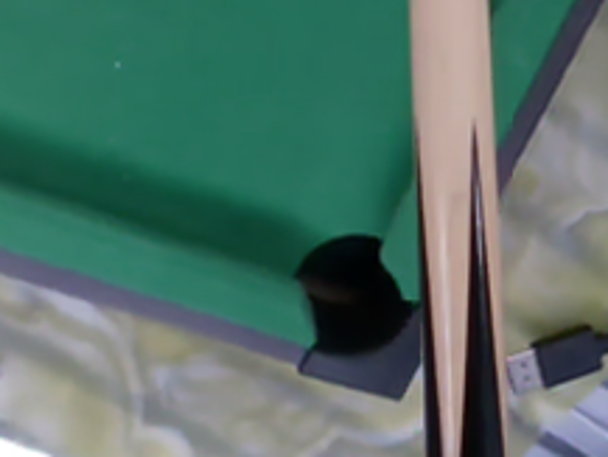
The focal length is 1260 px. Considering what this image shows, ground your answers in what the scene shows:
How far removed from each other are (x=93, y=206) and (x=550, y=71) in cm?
15.3

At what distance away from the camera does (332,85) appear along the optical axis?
0.408m

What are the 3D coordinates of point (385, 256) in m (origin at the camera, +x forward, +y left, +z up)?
(0.423, -0.027, -0.009)

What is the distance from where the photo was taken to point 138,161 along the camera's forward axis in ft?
1.363

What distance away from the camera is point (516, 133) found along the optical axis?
1.307 ft

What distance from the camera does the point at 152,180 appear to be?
419 millimetres

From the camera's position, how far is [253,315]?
1.400 ft

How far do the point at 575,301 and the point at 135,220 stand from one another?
0.195 m

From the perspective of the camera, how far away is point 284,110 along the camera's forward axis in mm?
411

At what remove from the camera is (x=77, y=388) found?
527 millimetres

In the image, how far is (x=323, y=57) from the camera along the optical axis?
40.3 centimetres

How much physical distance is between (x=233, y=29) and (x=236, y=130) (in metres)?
0.034

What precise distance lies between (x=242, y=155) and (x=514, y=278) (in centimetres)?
14.8

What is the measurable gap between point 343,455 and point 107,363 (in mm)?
109

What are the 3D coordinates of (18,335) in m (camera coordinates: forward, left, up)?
(0.513, 0.110, -0.042)

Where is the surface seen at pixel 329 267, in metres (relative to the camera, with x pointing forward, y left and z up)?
(0.443, -0.009, -0.014)

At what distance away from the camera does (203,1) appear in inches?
15.46

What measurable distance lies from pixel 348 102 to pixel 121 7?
0.247 ft
